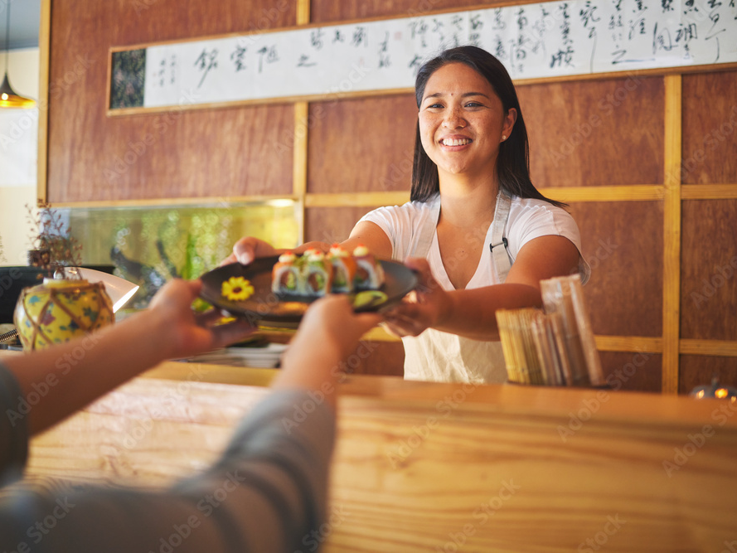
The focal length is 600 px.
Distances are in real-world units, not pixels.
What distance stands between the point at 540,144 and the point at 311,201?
3.94 feet

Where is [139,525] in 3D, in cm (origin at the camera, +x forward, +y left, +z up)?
(42, 16, -18)

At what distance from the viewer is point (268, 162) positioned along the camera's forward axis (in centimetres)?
329

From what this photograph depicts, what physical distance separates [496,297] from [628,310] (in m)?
1.80

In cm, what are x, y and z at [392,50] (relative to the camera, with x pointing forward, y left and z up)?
(303, -12, 115)

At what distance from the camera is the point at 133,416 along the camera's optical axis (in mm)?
954

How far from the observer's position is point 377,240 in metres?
1.67

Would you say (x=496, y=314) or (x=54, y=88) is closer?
(x=496, y=314)

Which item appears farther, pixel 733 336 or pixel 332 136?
pixel 332 136

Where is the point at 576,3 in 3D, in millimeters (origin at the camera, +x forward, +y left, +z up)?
(2724, -950, 1245)

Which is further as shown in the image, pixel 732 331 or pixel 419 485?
pixel 732 331

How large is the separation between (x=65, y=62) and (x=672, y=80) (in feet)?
11.4

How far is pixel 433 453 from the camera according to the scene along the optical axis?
2.68 feet

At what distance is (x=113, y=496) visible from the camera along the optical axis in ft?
1.41

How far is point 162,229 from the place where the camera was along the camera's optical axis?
3.54 metres

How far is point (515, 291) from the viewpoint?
1194mm

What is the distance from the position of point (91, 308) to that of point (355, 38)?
8.03 ft

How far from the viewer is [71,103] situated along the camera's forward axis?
374cm

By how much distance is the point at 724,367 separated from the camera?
102 inches

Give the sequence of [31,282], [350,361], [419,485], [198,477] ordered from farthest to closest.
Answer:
[350,361] → [31,282] → [419,485] → [198,477]

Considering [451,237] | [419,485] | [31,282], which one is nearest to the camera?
[419,485]

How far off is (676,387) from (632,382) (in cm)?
18

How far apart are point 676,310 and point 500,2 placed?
64.6 inches
